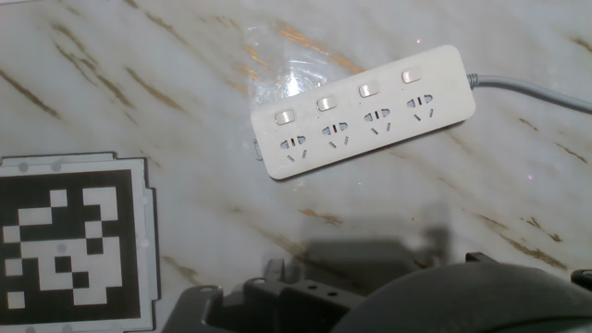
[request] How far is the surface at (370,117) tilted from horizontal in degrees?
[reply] 1 degree
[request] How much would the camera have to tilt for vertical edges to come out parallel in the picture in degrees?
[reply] 89 degrees
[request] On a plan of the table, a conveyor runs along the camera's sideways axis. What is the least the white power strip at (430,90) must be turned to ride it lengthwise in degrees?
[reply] 18 degrees
